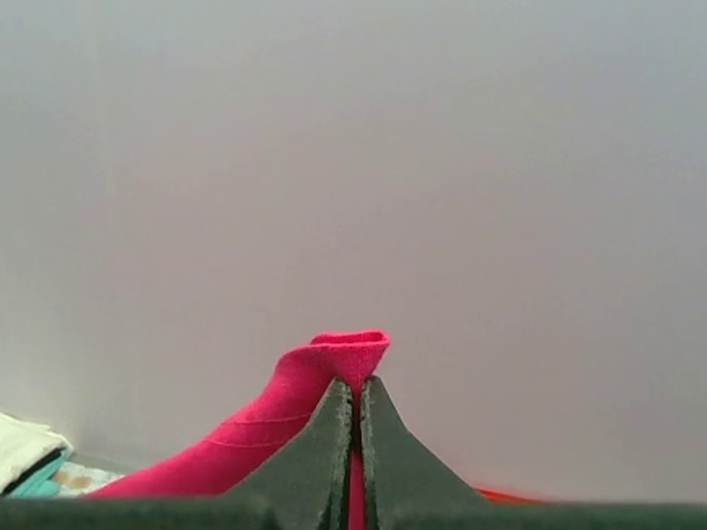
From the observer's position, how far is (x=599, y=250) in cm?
64.6

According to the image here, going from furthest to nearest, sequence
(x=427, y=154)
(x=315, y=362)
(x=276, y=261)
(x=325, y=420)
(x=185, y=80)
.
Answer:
(x=276, y=261) → (x=185, y=80) → (x=427, y=154) → (x=315, y=362) → (x=325, y=420)

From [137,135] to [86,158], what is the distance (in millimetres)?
81

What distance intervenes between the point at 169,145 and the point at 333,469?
707 mm

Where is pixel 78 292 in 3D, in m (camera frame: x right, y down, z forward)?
(-0.371, 0.038, 0.863)

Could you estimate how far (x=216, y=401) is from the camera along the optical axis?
2.838 feet

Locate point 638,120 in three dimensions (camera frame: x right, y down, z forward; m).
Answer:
(0.263, -0.133, 0.591)

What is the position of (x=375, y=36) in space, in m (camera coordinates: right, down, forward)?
(0.022, -0.222, 0.635)

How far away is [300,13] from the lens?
2.126 ft

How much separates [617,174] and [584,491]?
1.284ft

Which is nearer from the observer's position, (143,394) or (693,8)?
(693,8)

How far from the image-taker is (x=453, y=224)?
0.682 metres

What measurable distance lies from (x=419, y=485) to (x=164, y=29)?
0.706m

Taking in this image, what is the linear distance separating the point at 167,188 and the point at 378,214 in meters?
0.258

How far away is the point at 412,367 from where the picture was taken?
760 mm

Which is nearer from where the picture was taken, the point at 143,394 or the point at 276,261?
the point at 276,261

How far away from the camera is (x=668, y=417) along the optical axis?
68.9cm

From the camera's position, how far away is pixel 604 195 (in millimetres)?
625

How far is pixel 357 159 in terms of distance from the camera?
2.252 ft

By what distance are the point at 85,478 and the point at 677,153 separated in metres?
0.860

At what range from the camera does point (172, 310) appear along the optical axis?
2.722ft

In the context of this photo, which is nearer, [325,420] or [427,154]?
[325,420]

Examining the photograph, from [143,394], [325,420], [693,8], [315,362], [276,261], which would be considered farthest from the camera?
[143,394]
